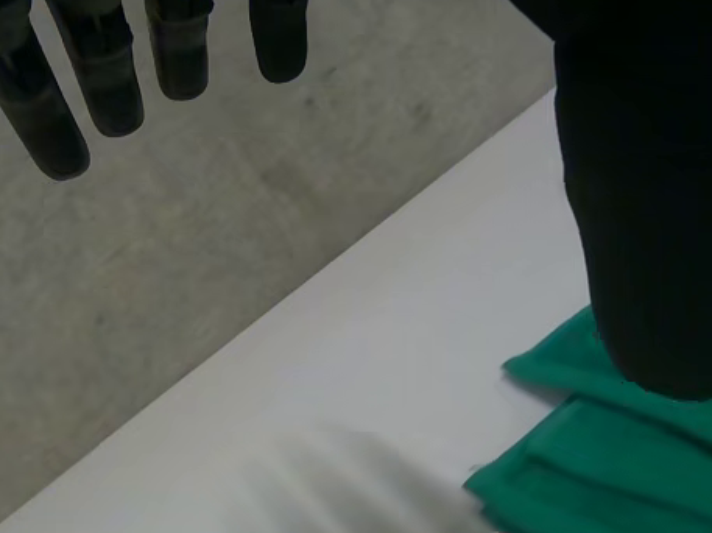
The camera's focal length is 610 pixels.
(1) Depth of pixel (326,237) from the viewer? No need to be exact.
Solution: Roughly 68 centimetres.
(2) Give me the range from the camera to pixel (165,190). No need to be exact.
Solution: Somewhere near 61 centimetres.
(3) Looking at this photo, what's the depth of pixel (148,508)? No need to be exact.
Solution: Depth: 45 centimetres.
(4) Quick one: pixel (220,304) nearer the lens than pixel (24,190)?
Solution: No.
(5) How far is pixel (0,225) from me, looking through this camera? No need to be exact.
Solution: About 54 centimetres.
(6) What is the distance between the camera and pixel (139,290)? No need to be exact.
Solution: Estimated at 60 centimetres.
